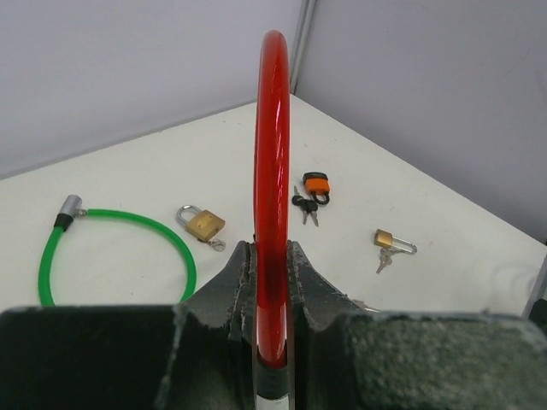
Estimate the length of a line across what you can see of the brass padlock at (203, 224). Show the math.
Real span ~ 4.6 cm
Edges: (196, 237), (211, 213)
Span in pixels = sqrt((211 - 196)**2 + (237 - 213)**2) = 28 px
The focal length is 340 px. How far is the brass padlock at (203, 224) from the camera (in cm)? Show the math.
Distance = focal length * real span / span in pixels = 340 * 4.6 / 28 = 55.9 cm
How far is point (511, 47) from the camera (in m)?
0.598
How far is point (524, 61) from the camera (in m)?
0.595
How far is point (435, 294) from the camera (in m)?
0.514
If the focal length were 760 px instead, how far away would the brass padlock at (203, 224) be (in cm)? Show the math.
Distance = focal length * real span / span in pixels = 760 * 4.6 / 28 = 124.9 cm
